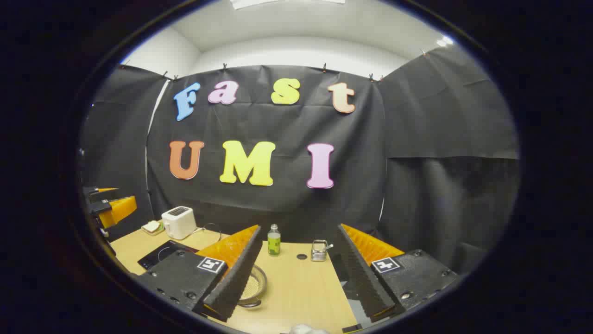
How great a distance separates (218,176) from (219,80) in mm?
904

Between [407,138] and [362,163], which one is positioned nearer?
[407,138]

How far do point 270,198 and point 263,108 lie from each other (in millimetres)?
678

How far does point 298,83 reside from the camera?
0.92 m

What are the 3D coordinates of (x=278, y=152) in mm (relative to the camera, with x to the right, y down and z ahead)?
(-121, -124, 914)

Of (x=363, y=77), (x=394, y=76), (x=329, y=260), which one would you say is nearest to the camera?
(x=329, y=260)

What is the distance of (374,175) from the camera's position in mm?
903

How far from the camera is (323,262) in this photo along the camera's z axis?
59.2cm

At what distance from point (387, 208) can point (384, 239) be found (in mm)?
243

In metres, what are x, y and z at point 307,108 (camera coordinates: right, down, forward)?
(0.066, -0.473, 0.919)

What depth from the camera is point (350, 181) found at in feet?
3.00

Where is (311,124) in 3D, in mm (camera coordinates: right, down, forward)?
(87, -335, 914)

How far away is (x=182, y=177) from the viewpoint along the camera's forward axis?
82.9 centimetres

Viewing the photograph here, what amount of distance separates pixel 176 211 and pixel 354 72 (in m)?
1.73

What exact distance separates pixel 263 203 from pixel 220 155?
453mm

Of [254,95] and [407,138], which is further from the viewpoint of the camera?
[254,95]

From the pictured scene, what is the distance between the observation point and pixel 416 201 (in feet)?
1.97

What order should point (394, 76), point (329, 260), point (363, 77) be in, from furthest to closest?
1. point (363, 77)
2. point (394, 76)
3. point (329, 260)

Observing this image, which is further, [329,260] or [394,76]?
[394,76]

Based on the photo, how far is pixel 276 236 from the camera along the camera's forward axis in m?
0.62

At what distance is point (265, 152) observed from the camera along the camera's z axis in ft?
3.02

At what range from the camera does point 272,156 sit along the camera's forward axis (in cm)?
90.9

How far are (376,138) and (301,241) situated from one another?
0.95 m
